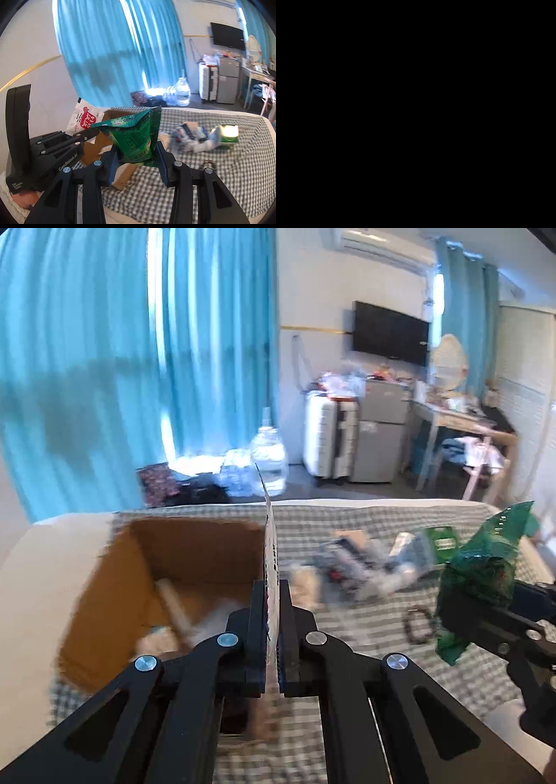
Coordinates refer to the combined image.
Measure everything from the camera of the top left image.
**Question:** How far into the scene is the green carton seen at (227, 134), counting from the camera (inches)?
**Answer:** Around 10.9 in

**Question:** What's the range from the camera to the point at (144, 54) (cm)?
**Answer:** Around 185.7 cm

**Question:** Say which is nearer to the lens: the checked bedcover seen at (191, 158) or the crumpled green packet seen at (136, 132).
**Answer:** The crumpled green packet

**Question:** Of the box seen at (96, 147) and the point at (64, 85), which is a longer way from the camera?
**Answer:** The point at (64, 85)

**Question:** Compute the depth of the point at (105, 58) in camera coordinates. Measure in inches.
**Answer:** Around 43.2 in

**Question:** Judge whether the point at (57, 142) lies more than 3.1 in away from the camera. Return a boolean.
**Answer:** True

